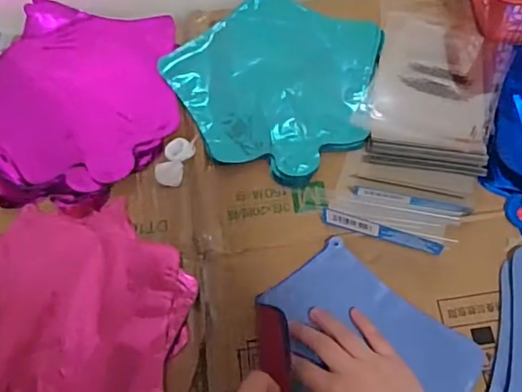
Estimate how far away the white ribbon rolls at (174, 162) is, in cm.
53.5
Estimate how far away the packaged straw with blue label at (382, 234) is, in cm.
48.3
